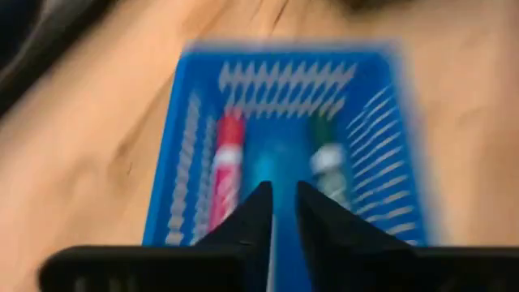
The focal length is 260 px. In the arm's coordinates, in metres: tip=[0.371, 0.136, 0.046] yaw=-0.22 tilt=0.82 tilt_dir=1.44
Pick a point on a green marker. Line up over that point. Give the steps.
Green marker: pixel (326, 158)
Spot straight below the gripper: (286, 219)
Gap right in the image ≈ 0.025 m
Gap up in the image ≈ 0.033 m
Image right, in the arm's axes = (cos(yaw), sin(yaw)) = (cos(-0.22), sin(-0.22)) = (0.976, -0.218)
Image up, in the arm's axes = (-sin(yaw), cos(yaw)) = (0.218, 0.976)
Move = gap right × image right + gap up × image up = 0.025 × (0.976, -0.218) + 0.033 × (0.218, 0.976) = (0.032, 0.027) m
Goal = tip + move = (0.371, 0.136) + (0.032, 0.027) = (0.403, 0.163) m
Distance to move = √(0.032² + 0.027²) = 0.042 m
Already lined up (within 0.02 m)? 0.042 ≥ 0.02, so no
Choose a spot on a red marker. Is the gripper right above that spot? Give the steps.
Red marker: pixel (229, 162)
Spot straight below the gripper: (286, 219)
Gap right in the image ≈ -0.033 m
Gap up in the image ≈ 0.032 m
Image right, in the arm's axes = (cos(yaw), sin(yaw)) = (cos(-0.22), sin(-0.22)) = (0.976, -0.218)
Image up, in the arm's axes = (-sin(yaw), cos(yaw)) = (0.218, 0.976)
Move = gap right × image right + gap up × image up = -0.033 × (0.976, -0.218) + 0.032 × (0.218, 0.976) = (-0.025, 0.038) m
Goal = tip + move = (0.371, 0.136) + (-0.025, 0.038) = (0.346, 0.174) m
Distance to move = √((-0.025)² + 0.038²) = 0.045 m
Lined up (within 0.02 m)? 0.045 ≥ 0.02, so no
